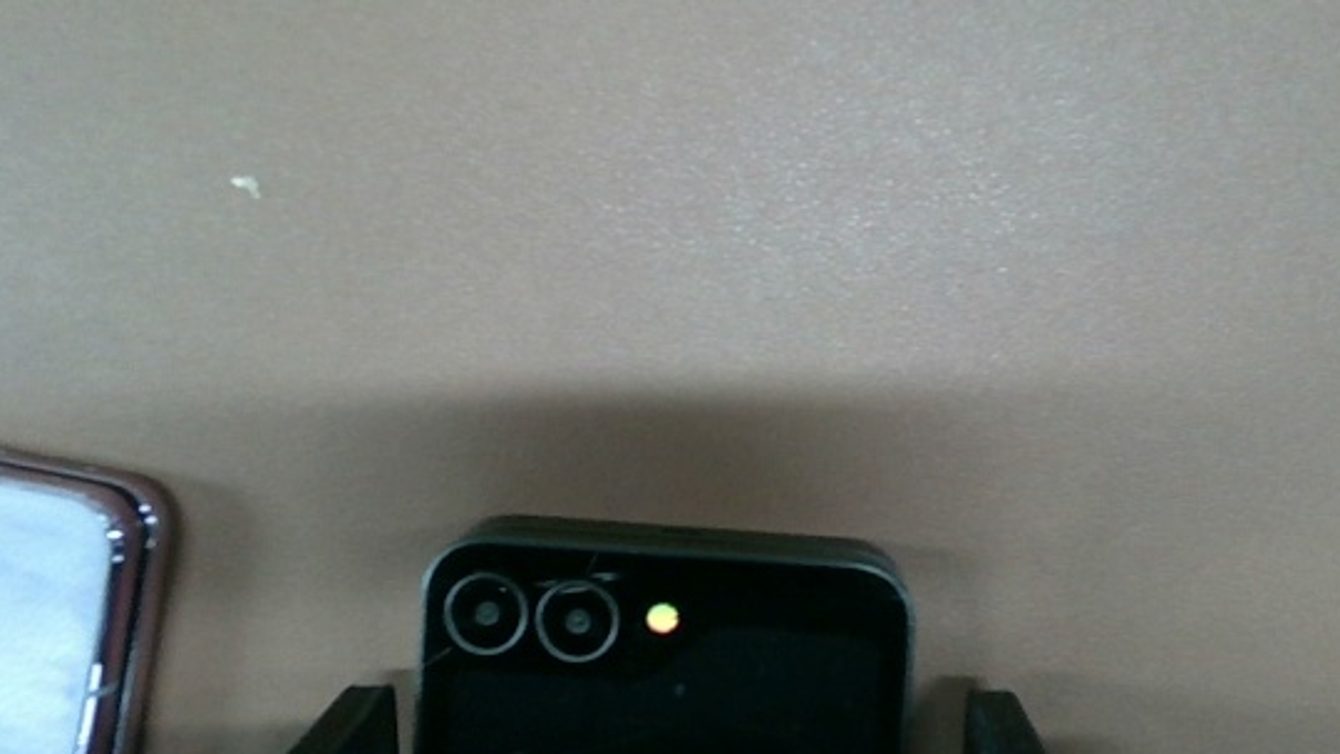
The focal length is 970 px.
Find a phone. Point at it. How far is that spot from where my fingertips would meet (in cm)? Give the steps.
Where the fingertips would meet: pixel (684, 711), depth ≈ 16.4 cm
Phone: pixel (663, 710), depth ≈ 13.7 cm
Forward = object depth - fingertip depth = 13.7 - 16.4 = -2.7 cm
Right of the fingertips ≈ -0.1 cm
Down from the fingertips ≈ -1.1 cm
Total distance = sqrt(forward^2 + right^2 + down^2) = sqrt((-2.7)^2 + (-0.1)^2 + (-1.1)^2) = 2.9 cm
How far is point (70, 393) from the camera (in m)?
0.152
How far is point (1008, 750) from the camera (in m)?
0.128
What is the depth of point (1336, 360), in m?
0.149
